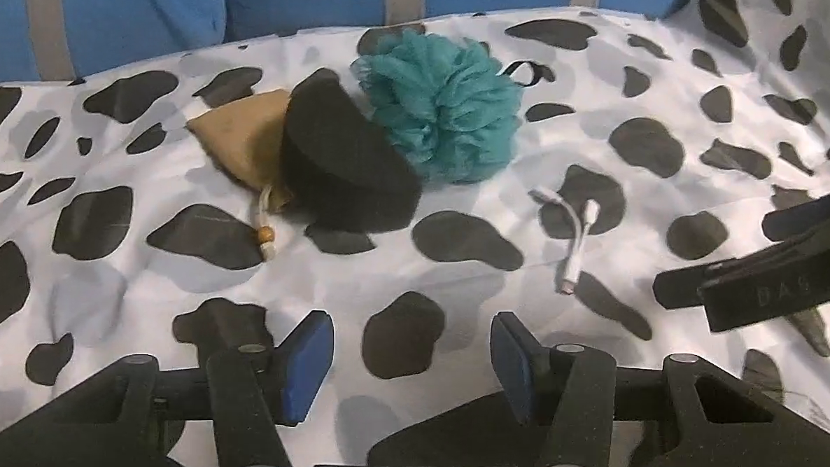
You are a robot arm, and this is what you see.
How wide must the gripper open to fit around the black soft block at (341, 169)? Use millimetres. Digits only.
78
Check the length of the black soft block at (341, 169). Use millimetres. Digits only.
112
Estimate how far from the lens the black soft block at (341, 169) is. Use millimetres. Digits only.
327
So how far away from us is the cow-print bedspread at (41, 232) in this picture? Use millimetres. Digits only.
323
